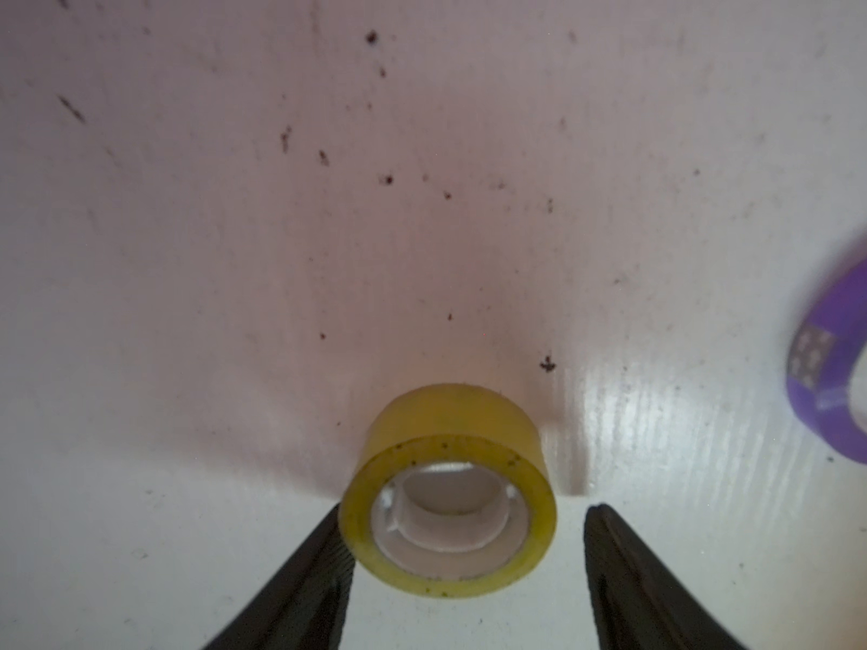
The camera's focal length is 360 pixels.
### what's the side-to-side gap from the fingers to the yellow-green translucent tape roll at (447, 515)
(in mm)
Close to 6 mm left.

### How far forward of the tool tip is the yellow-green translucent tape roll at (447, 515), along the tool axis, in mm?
Still 5 mm.

